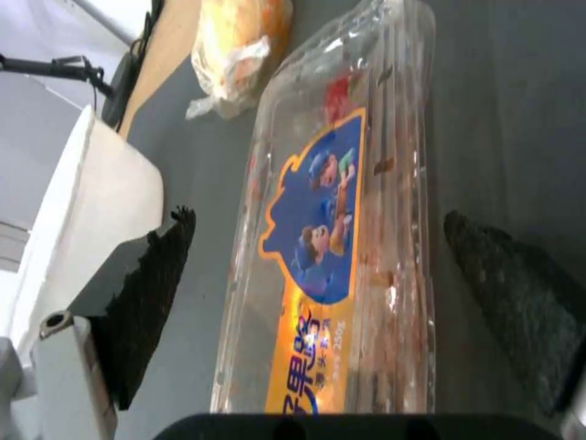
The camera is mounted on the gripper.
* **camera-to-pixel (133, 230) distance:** 0.313 m
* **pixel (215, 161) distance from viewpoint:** 0.277 m
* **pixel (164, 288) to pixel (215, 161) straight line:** 0.189 m
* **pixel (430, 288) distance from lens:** 0.124 m
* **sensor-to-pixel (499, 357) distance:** 0.103 m
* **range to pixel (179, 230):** 0.113 m
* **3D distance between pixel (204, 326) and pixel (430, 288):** 0.158 m
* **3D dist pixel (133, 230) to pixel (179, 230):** 0.235 m
